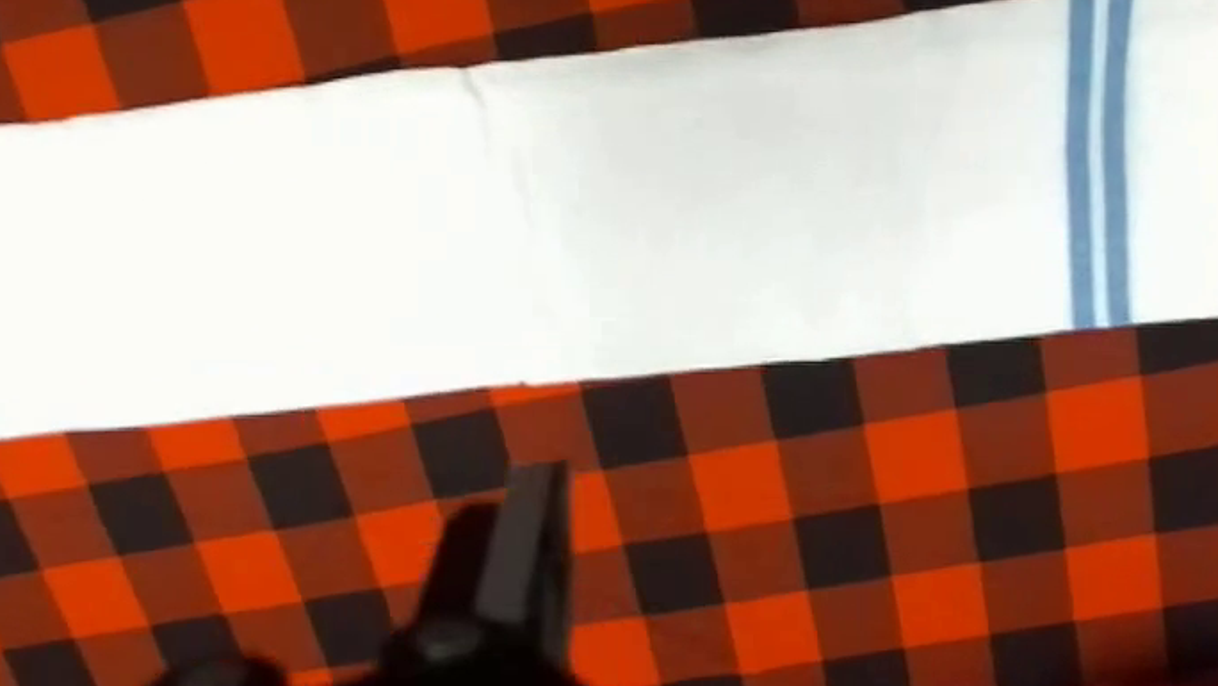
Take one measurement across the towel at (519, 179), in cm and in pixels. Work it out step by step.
Physical span: about 14.2 cm
Endpoints: (508, 63), (540, 386)
Apparent span = sqrt((540 - 508)^2 + (386 - 63)^2) = 325 px
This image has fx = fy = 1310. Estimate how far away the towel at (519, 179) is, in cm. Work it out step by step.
Distance = focal length * physical span / apparent span = 1310 * 14.2 / 325 = 57.2 cm
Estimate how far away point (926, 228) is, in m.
0.54
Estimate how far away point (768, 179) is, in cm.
54.0
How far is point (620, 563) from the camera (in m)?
0.62
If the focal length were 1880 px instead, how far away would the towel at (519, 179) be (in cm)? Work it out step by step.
Distance = focal length * physical span / apparent span = 1880 * 14.2 / 325 = 82.1 cm
